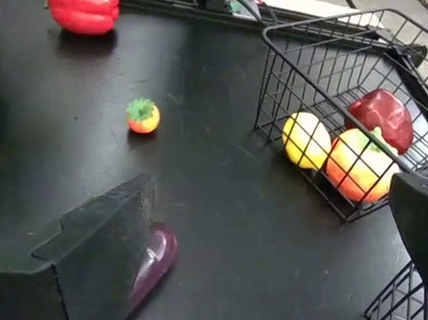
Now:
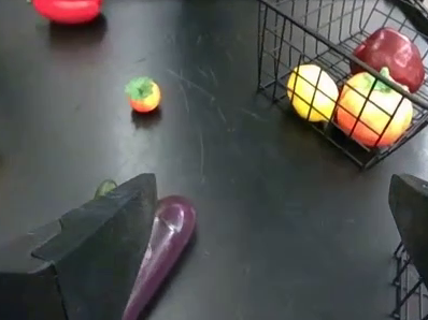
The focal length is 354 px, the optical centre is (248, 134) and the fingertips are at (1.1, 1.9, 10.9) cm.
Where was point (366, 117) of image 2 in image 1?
[355, 173]
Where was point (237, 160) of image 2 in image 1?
[224, 195]
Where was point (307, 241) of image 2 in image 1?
[281, 286]
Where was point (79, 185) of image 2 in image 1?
[66, 197]
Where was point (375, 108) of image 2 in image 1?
[365, 167]
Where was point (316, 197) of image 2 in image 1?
[296, 243]
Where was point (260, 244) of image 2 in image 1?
[236, 283]
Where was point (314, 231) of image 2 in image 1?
[290, 278]
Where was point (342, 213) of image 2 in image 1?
[319, 263]
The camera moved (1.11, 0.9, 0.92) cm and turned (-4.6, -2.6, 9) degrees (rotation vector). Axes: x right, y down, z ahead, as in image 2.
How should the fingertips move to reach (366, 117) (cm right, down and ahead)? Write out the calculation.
Match in image 1: (355, 173)
Lens distortion: small
With the camera's turn undone = (355, 173) rotated by (4.6, 2.6, -9) degrees = (375, 126)
Shift in x = 375 - 366 = 9 px, too small to triangulate
Depth by eye ≈ 34.7 cm
Right of the camera = (x - centre x) * depth / focal length = (366 - 248) * 34.7 / 354 = 11.6 cm
Down from the camera = (y - centre y) * depth / focal length = (117 - 134) * 34.7 / 354 = -1.7 cm
From the fingertips = (right, down, depth) - fingertips = (11.6, -1.7, 34.7) - (1.1, 1.9, 10.9) = (10.5, -3.6, 23.8) cm
Between the fingers? no
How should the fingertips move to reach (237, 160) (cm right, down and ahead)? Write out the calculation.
Match in image 1: (224, 195)
Lens distortion: small
With the camera's turn undone = (224, 195) rotated by (4.6, 2.6, -9) degrees = (248, 168)
Shift in x = 248 - 237 = 11 px
Pixels from centre = 248 - 248 = 0 px
Depth = (focal length * move right - pixels from centre * move ahead) / shift = (354 * 1.11 - 0 * 0.92) / 11 = (392.94 - 0) / 11 = 392.94 / 11 = 35.7 cm
Right of the camera = (x - centre x) * depth / focal length = (237 - 248) * 35.7 / 354 = -1.1 cm
Down from the camera = (y - centre y) * depth / focal length = (160 - 134) * 35.7 / 354 = 2.6 cm
From the fingertips = (right, down, depth) - fingertips = (-1.1, 2.6, 35.7) - (1.1, 1.9, 10.9) = (-2.2, 0.7, 24.8) cm
Between the fingers? no
